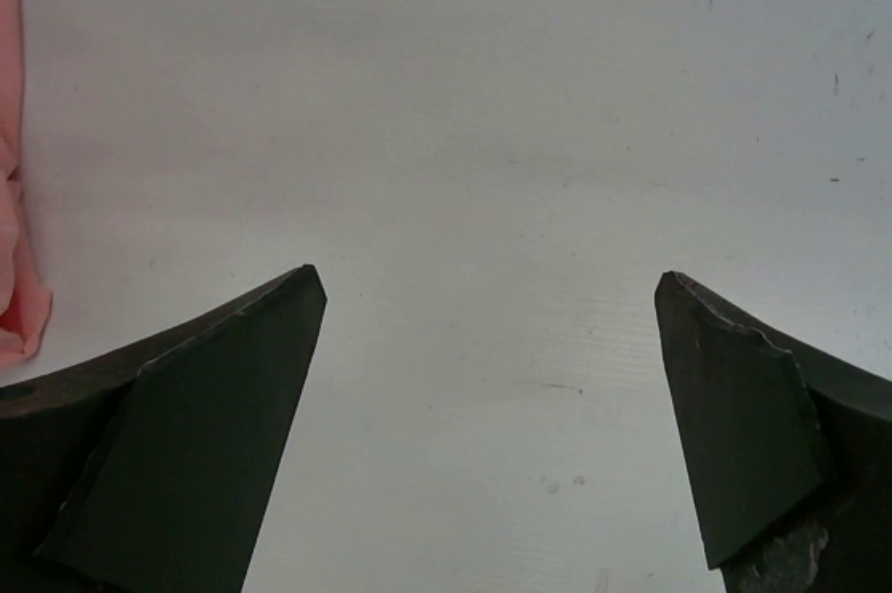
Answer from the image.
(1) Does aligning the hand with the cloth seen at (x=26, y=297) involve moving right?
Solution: no
